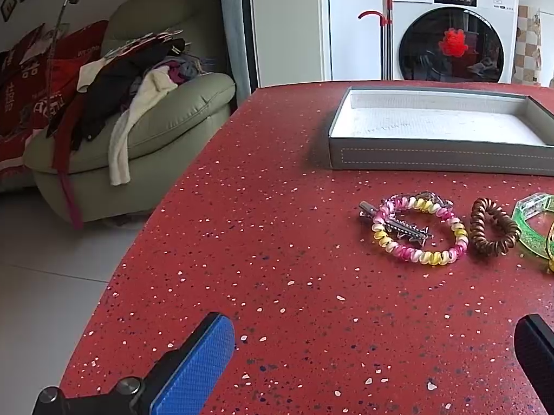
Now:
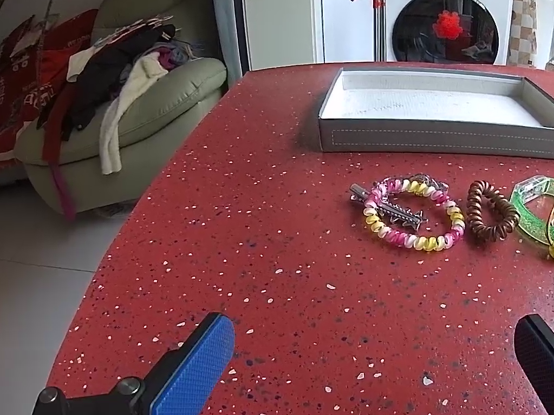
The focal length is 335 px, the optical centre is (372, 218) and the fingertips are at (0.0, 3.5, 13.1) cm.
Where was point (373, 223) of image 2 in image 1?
[381, 238]
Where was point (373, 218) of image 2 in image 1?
[381, 233]
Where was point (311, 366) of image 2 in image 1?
[322, 371]
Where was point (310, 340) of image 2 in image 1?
[320, 348]
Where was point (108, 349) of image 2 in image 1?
[122, 353]
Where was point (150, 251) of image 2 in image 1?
[164, 261]
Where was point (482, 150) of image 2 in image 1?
[486, 169]
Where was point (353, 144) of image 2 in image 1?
[362, 163]
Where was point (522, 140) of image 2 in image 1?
[525, 159]
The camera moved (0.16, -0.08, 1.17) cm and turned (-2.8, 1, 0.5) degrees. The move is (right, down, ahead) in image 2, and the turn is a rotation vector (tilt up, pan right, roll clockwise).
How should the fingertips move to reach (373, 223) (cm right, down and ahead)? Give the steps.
Same point in image 1: (381, 238)
Lens distortion: small
Corrected for the turn = (381, 238) rotated by (2.8, -1, -0.5) degrees = (375, 222)
Disparity in x = 375 - 373 = 2 px, too small to triangulate
Depth by eye ≈ 22.9 cm
Right of the camera = (x - centre x) · depth / focal length = (373 - 372) · 22.9 / 335 = 0.1 cm
Down from the camera = (y - centre y) · depth / focal length = (223 - 218) · 22.9 / 335 = 0.3 cm
Offset = (right, down, depth) - fingertips = (0.1, 0.3, 22.9) - (0.0, 3.5, 13.1) = (0.1, -3.2, 9.8) cm
Would closing now pinch that exact spot? no
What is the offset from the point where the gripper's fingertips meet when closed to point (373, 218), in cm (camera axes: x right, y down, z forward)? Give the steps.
Same point in image 1: (381, 233)
Lens distortion: small
Corrected for the turn = (381, 233) rotated by (2.8, -1, -0.5) degrees = (375, 217)
Disparity in x = 375 - 373 = 2 px, too small to triangulate
Depth by eye ≈ 23.0 cm
Right of the camera = (x - centre x) · depth / focal length = (373 - 372) · 23.0 / 335 = 0.1 cm
Down from the camera = (y - centre y) · depth / focal length = (218 - 218) · 23.0 / 335 = 0.0 cm
Offset = (right, down, depth) - fingertips = (0.1, 0.0, 23.0) - (0.0, 3.5, 13.1) = (0.1, -3.5, 9.9) cm
Would closing now pinch that exact spot? no
